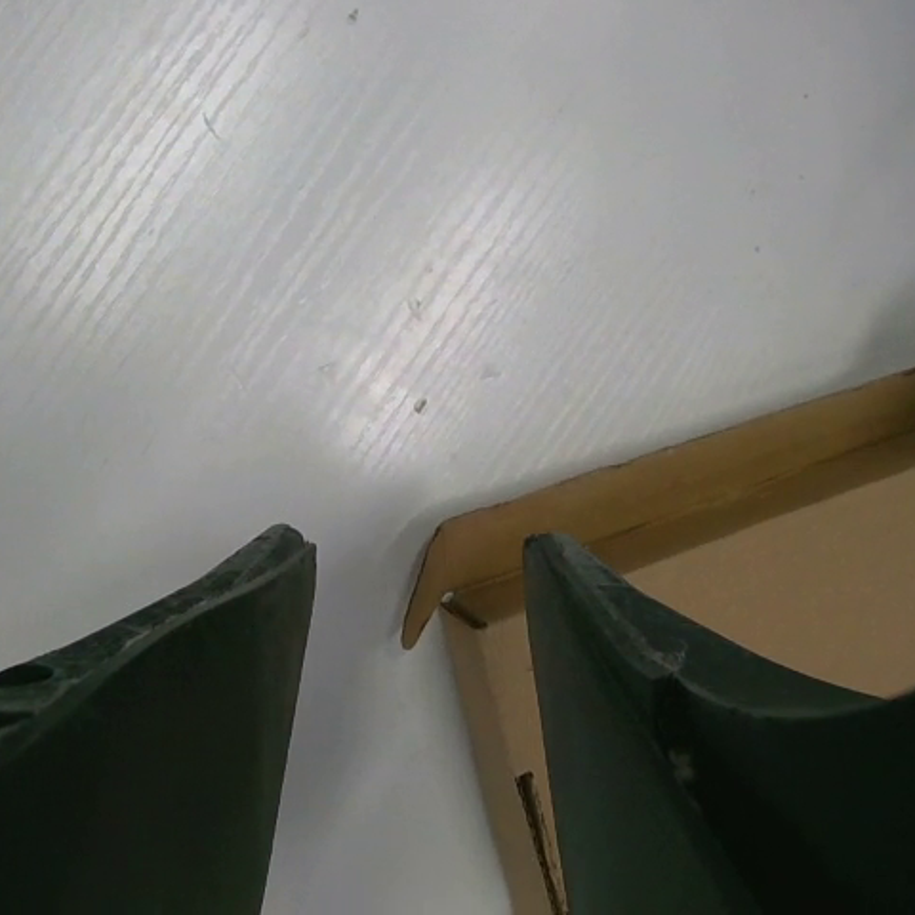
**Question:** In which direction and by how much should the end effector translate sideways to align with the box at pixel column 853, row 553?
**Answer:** Best guess: 0.123 meters right.

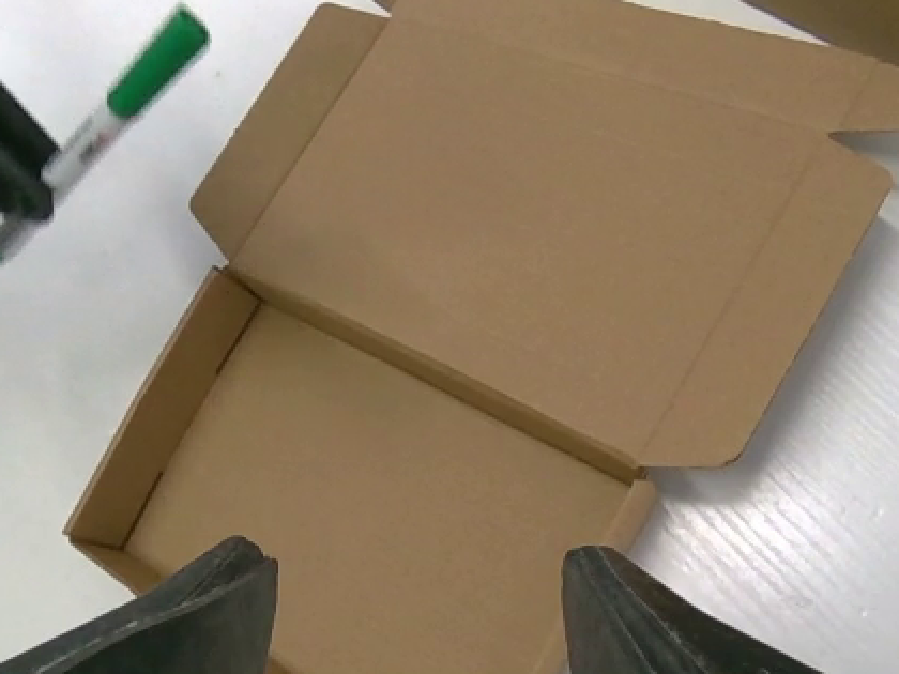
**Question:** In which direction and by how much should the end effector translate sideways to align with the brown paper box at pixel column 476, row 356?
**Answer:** Best guess: 0.019 meters right.

